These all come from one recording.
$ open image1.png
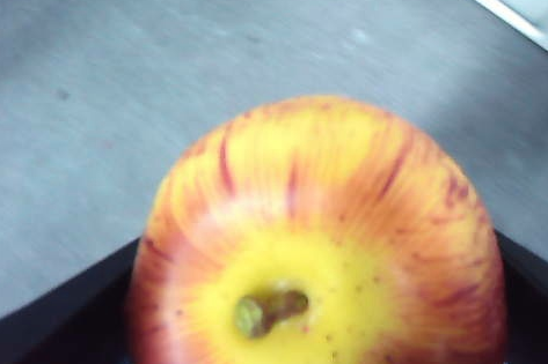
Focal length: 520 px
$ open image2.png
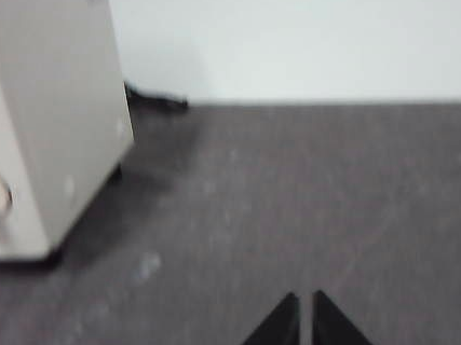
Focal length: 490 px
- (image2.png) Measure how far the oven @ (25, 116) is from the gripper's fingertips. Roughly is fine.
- 25 cm
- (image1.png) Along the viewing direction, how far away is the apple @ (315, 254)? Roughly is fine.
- 8 cm
